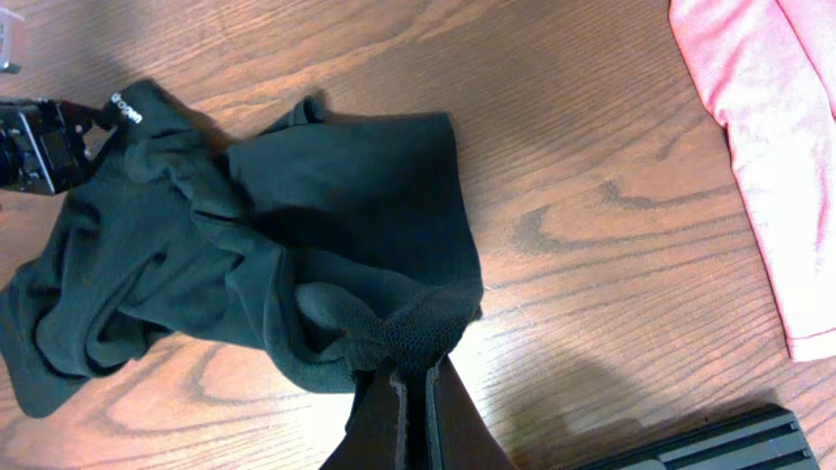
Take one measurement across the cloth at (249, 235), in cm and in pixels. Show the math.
Physical size: about 37.3 cm
Edge pixels: (43, 252), (465, 218)
Size in pixels = sqrt((465 - 43)^2 + (252 - 218)^2) = 423 px
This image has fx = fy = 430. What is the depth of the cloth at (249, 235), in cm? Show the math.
Depth = focal length * physical size / size in pixels = 430 * 37.3 / 423 = 37.9 cm
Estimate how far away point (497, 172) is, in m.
0.364
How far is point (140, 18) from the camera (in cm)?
41.6
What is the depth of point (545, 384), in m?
0.347
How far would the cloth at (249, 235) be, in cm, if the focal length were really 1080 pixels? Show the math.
Depth = focal length * physical size / size in pixels = 1080 * 37.3 / 423 = 95.2 cm
